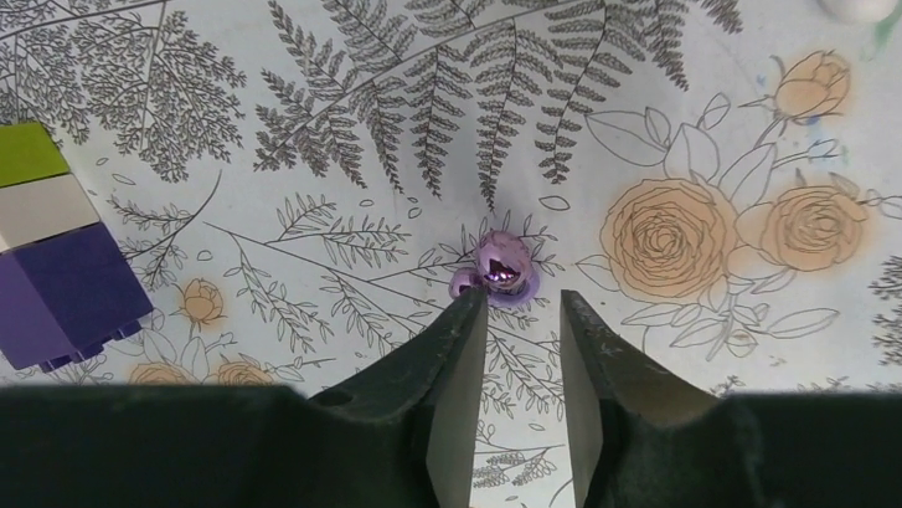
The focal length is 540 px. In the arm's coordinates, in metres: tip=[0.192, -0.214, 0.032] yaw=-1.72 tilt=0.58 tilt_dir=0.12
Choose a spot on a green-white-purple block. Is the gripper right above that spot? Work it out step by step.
Green-white-purple block: pixel (75, 302)
Going straight down, the gripper lands at: (531, 275)
Error right in the picture ≈ -0.158 m
Error up in the picture ≈ -0.016 m
Picture right, in the arm's axes = (cos(yaw), sin(yaw)) = (cos(-1.72), sin(-1.72)) = (-0.149, -0.989)
Picture up, in the arm's axes = (-sin(yaw), cos(yaw)) = (0.989, -0.149)
Move = error right · picture right + error up · picture up = -0.158 · (-0.149, -0.989) + (-0.016) · (0.989, -0.149) = (0.008, 0.159) m
Target = tip + move = (0.192, -0.214) + (0.008, 0.159) = (0.200, -0.055) m
Distance to move = √(0.008² + 0.159²) = 0.159 m
Lined up (within 0.02 m)? 0.159 ≥ 0.02, so no
